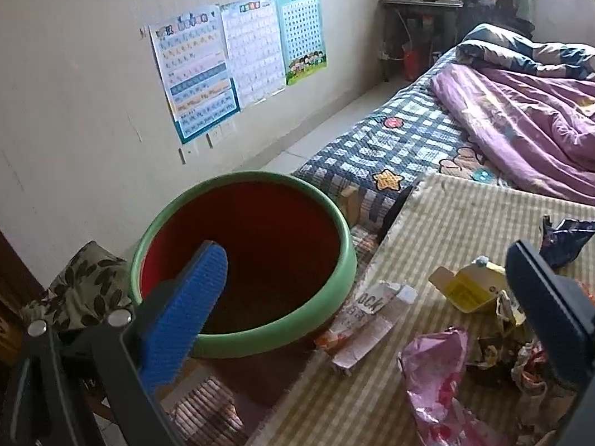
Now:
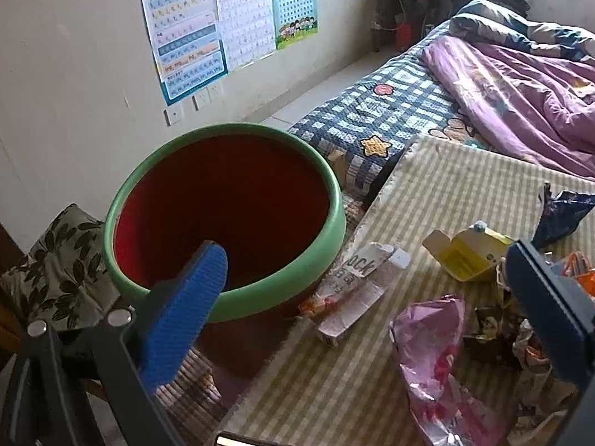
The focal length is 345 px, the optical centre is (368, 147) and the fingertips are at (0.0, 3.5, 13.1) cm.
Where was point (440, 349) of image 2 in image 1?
[444, 376]
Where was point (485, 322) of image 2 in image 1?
[487, 351]
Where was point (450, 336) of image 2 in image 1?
[453, 364]
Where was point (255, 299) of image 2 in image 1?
[274, 335]
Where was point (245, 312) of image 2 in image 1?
[265, 347]
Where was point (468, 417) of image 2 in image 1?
[472, 436]
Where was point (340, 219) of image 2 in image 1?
[351, 258]
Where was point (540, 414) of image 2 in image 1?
[538, 432]
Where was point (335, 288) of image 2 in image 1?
[347, 325]
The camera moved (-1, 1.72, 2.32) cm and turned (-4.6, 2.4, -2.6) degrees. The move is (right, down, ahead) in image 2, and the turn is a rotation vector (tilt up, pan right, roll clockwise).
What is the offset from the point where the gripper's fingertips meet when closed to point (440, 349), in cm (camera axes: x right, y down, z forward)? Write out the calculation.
Match in image 1: (444, 376)
Lens distortion: too large to triangulate
Estimated depth: about 21.5 cm
Right of the camera: about 5.2 cm
Down from the camera: about 14.7 cm
From the fingertips = (right, down, depth) - fingertips = (5.2, 14.7, 21.5) - (0.0, 3.5, 13.1) = (5.2, 11.2, 8.4) cm
Between the fingers? no
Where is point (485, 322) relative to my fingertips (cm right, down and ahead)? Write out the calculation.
Match in image 1: (487, 351)
Lens distortion: too large to triangulate
Estimated depth: about 23.1 cm
Right of the camera: about 9.1 cm
Down from the camera: about 13.6 cm
From the fingertips = (right, down, depth) - fingertips = (9.1, 13.6, 23.1) - (0.0, 3.5, 13.1) = (9.1, 10.1, 10.0) cm
Between the fingers? no
